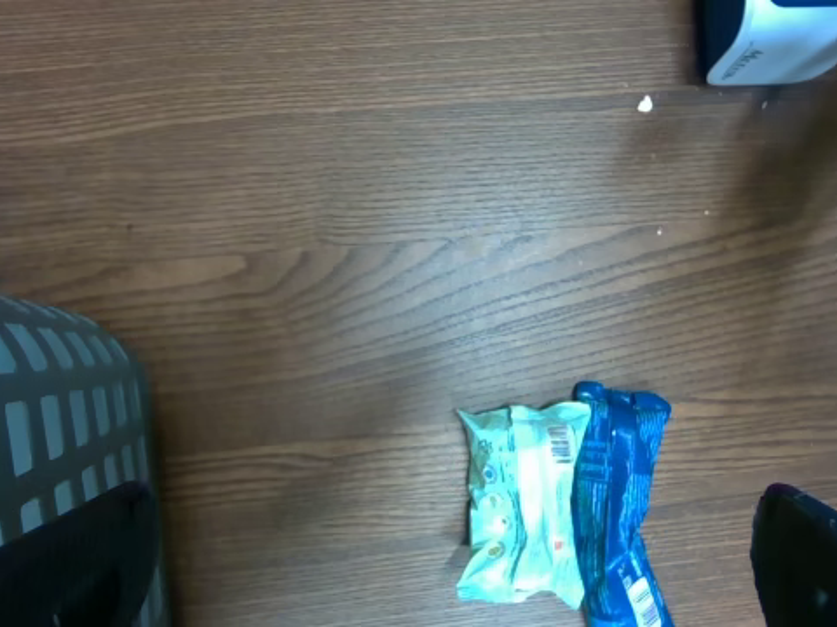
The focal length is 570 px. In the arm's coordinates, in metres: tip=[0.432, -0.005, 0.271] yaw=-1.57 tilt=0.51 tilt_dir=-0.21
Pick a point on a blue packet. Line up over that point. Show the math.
Blue packet: at (612, 443)
Spot straight below the gripper: (396, 382)
Error right in the image ≈ 0.137 m
Error up in the image ≈ -0.036 m
Image right, in the arm's axes = (cos(yaw), sin(yaw)) = (cos(-1.57), sin(-1.57)) = (0.001, -1.000)
Image up, in the arm's axes = (-sin(yaw), cos(yaw)) = (1.000, 0.001)
Move = error right × image right + error up × image up = 0.137 × (0.001, -1.000) + (-0.036) × (1.000, 0.001) = (-0.036, -0.137) m
New position = tip + move = (0.432, -0.005) + (-0.036, -0.137) = (0.396, -0.142) m
Distance to move = √((-0.036)² + (-0.137)²) = 0.142 m
Lined up already (within 0.02 m)? 0.142 ≥ 0.02, so no
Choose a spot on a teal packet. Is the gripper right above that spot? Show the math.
Teal packet: at (523, 441)
Spot straight below the gripper: (396, 382)
Error right in the image ≈ 0.079 m
Error up in the image ≈ -0.035 m
Image right, in the arm's axes = (cos(yaw), sin(yaw)) = (cos(-1.57), sin(-1.57)) = (0.001, -1.000)
Image up, in the arm's axes = (-sin(yaw), cos(yaw)) = (1.000, 0.001)
Move = error right × image right + error up × image up = 0.079 × (0.001, -1.000) + (-0.035) × (1.000, 0.001) = (-0.035, -0.079) m
New position = tip + move = (0.432, -0.005) + (-0.035, -0.079) = (0.397, -0.084) m
Distance to move = √((-0.035)² + (-0.079)²) = 0.086 m
Lined up (within 0.02 m)? 0.086 ≥ 0.02, so no
